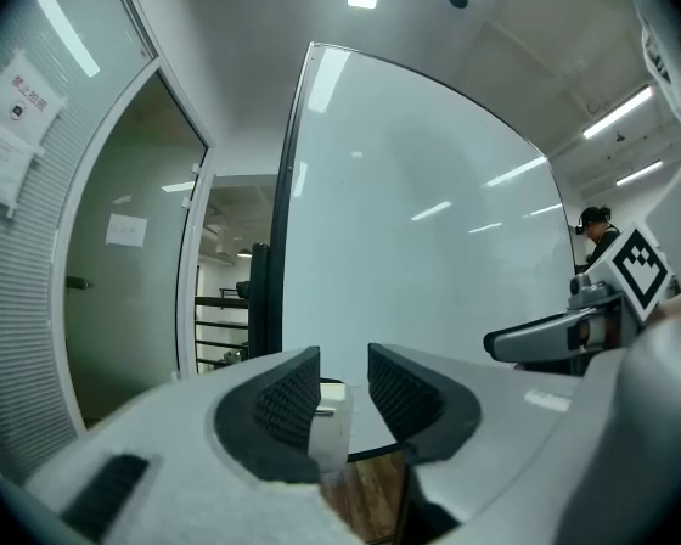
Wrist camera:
Input: When you look at this photo, can you tell me which of the two, the box @ (327, 425) or the spot at (209, 173), is positioned farther away from the camera that took it?
(A) the spot at (209, 173)
(B) the box @ (327, 425)
Output: (A)
Input: How far off is the spot at (294, 304) from whoever took this picture?
(A) 4.6 cm
(B) 13.1 cm
(C) 7.8 cm
(D) 22.2 cm
Output: (D)
Input: Of the spot at (207, 225) and the spot at (421, 124), which is a longer way from the camera?
(A) the spot at (207, 225)
(B) the spot at (421, 124)
Output: (A)
Input: What's the camera's distance to the spot at (375, 295)?
(A) 24.6 cm
(B) 13.2 cm
Output: (A)
Input: What's the camera's distance to the spot at (487, 359)?
(A) 20.2 cm
(B) 28.7 cm
Output: (B)
Input: What's the range from the camera to the spot at (352, 124)?
(A) 26.3 cm
(B) 78.8 cm
(C) 15.2 cm
(D) 45.5 cm
Output: (A)
Input: Compute the norm of the vector from the spot at (352, 124) to the box @ (327, 425).
(A) 24.2 cm
(B) 42.1 cm
Output: (B)
Input: How far is it from the spot at (207, 225) over to the spot at (375, 295)?
(A) 201.4 cm
(B) 94.6 cm
(C) 44.4 cm
(D) 428.9 cm
Output: (D)
